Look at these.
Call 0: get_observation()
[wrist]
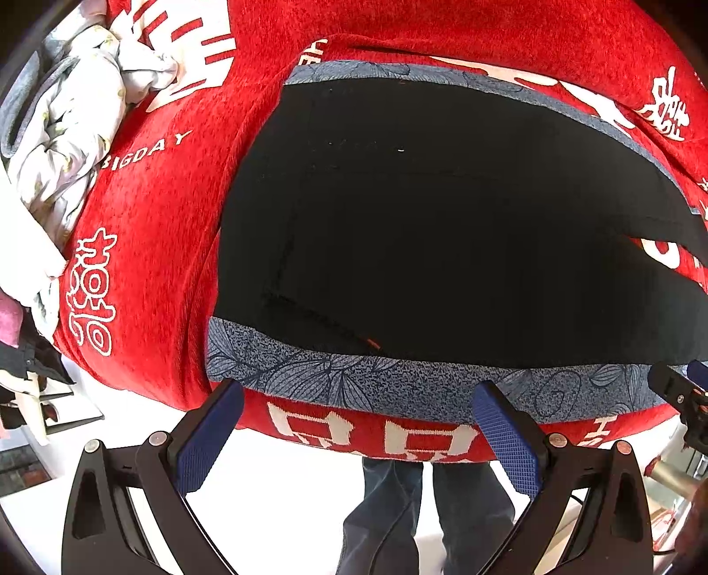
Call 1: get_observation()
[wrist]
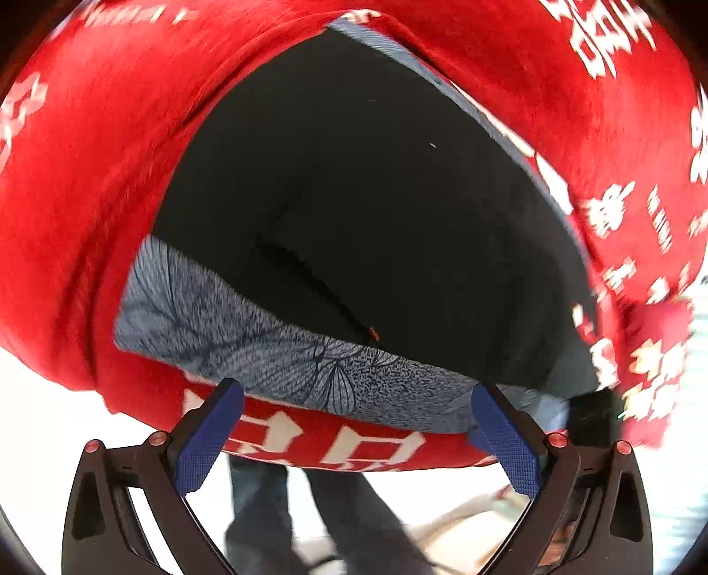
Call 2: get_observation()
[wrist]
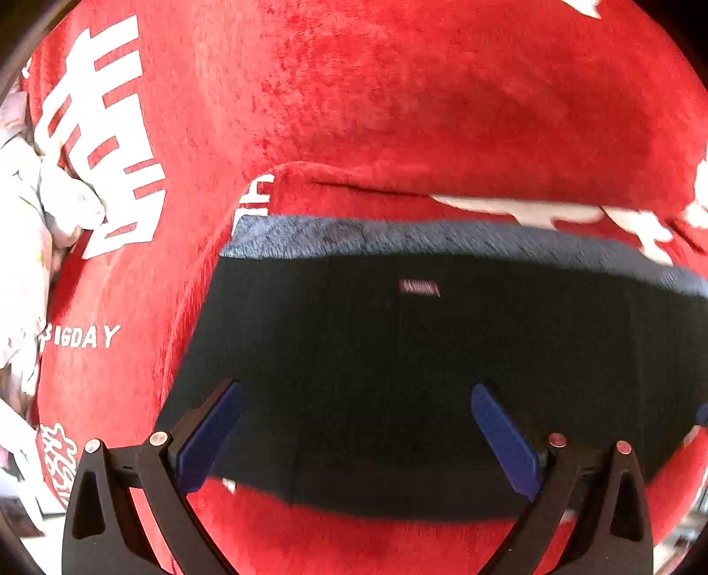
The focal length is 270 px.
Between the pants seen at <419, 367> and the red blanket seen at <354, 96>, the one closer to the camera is the pants.
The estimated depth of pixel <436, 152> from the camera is 8.0 inches.
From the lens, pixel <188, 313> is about 8.4 inches away.
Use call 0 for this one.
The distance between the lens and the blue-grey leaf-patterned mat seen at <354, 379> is 7.2 inches.
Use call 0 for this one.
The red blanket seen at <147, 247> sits 9.2 inches from the camera.
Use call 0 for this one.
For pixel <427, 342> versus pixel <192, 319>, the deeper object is pixel <192, 319>.
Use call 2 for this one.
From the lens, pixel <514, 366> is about 5.1 inches away.
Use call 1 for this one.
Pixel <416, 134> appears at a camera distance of 7.7 inches.
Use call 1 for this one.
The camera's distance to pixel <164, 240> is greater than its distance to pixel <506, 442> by 1.4 inches.
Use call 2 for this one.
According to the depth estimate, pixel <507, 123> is 6.4 inches from the camera.
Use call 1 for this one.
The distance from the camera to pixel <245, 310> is 5.2 inches.
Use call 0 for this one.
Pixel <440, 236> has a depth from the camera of 7.2 inches.
